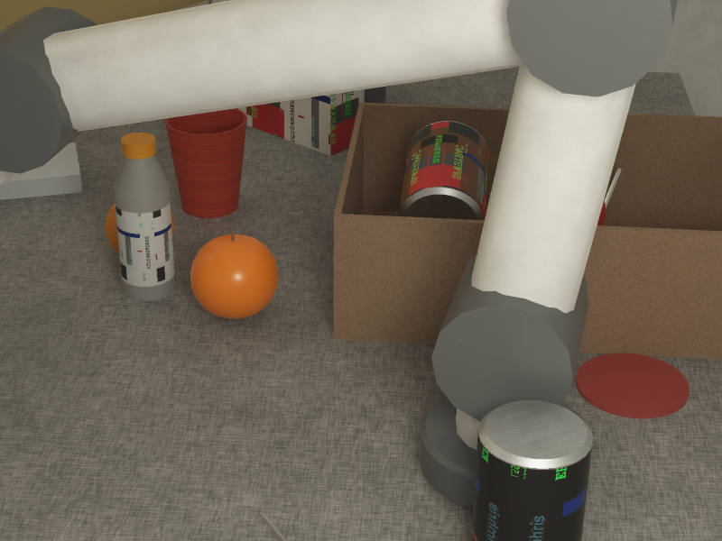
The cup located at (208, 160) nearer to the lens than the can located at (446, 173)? no
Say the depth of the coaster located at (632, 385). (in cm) 110.9
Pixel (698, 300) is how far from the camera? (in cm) 112.8
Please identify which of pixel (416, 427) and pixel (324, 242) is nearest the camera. pixel (416, 427)
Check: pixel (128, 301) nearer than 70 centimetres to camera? no
